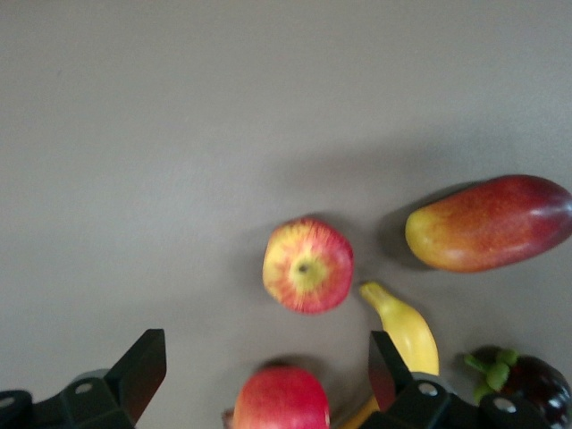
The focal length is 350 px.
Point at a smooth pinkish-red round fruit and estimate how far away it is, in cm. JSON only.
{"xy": [281, 397], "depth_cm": 26.6}
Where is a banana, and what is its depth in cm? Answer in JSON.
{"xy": [407, 330], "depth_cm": 28.1}
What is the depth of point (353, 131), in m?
0.294
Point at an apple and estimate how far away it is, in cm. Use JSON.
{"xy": [308, 258], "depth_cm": 24.6}
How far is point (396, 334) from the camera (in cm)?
28.3
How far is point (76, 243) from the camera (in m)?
0.318
